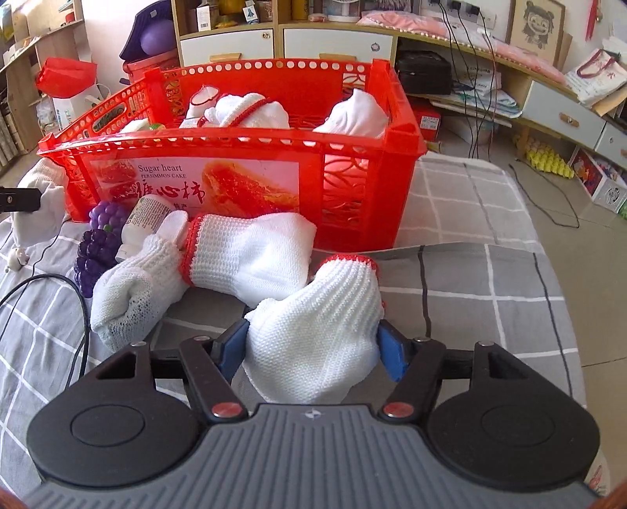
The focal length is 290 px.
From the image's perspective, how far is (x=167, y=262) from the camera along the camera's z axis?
0.612 feet

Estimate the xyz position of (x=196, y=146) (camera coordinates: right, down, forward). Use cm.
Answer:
(-8.8, -8.2, 19.7)

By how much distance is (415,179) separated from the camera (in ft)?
1.096

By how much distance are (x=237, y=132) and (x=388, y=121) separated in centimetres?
15.7

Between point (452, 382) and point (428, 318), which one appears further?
point (428, 318)

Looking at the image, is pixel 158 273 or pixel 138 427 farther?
pixel 158 273

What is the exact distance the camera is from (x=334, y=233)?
24.7cm

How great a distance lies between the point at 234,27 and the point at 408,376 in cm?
110.5

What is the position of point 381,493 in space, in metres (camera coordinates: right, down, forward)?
(0.011, 0.038, 0.034)

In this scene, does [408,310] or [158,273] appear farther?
[408,310]

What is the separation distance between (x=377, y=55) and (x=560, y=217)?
0.879m

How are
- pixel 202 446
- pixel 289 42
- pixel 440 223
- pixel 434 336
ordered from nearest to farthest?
pixel 202 446, pixel 434 336, pixel 440 223, pixel 289 42

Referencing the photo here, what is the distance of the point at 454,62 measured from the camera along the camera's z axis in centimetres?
78.6

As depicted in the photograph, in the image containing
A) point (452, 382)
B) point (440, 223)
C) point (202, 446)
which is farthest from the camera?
point (440, 223)

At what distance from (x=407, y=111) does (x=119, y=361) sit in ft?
0.827

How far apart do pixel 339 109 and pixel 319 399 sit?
25.0 cm

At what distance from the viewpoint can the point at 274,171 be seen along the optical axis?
210 millimetres

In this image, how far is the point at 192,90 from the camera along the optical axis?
0.379m

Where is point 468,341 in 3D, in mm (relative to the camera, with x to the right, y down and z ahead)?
(119, 67, 198)

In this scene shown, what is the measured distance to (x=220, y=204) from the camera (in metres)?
0.244

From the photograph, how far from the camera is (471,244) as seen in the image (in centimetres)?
24.8

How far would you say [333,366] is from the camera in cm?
11.2

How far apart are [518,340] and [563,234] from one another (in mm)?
898
